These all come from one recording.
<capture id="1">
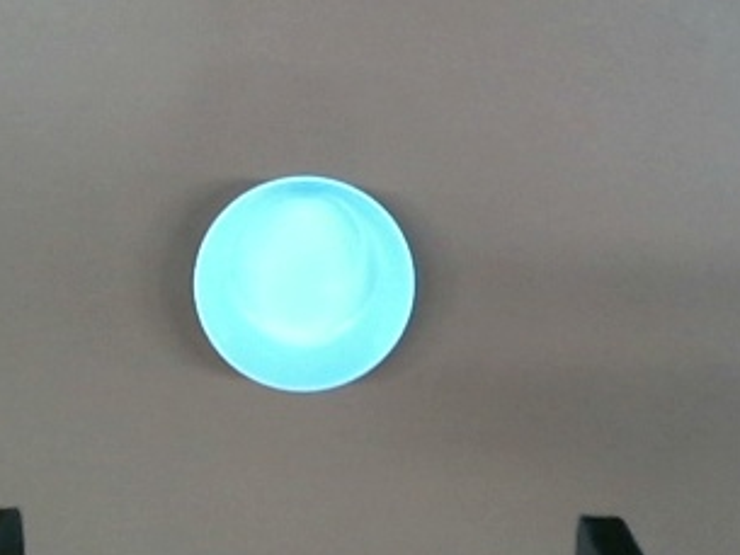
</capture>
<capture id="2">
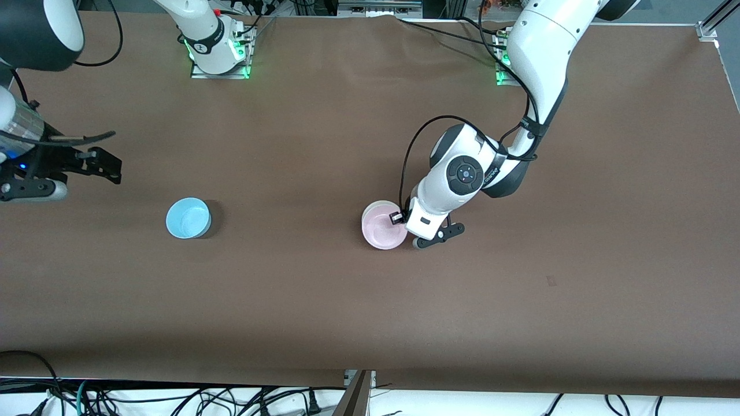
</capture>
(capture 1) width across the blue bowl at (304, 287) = 4.9 inches
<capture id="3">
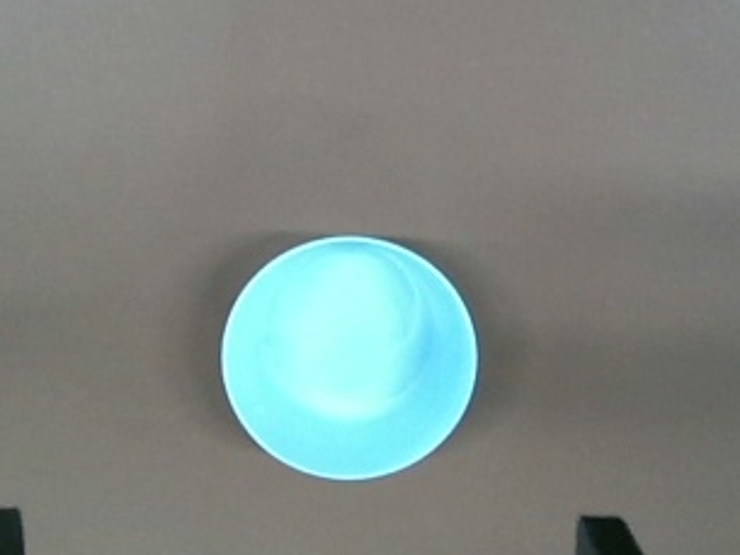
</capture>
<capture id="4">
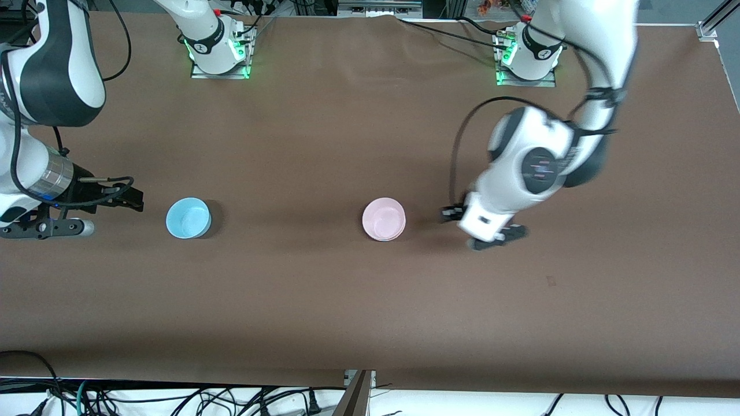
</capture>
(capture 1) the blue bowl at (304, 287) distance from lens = 21.8 inches
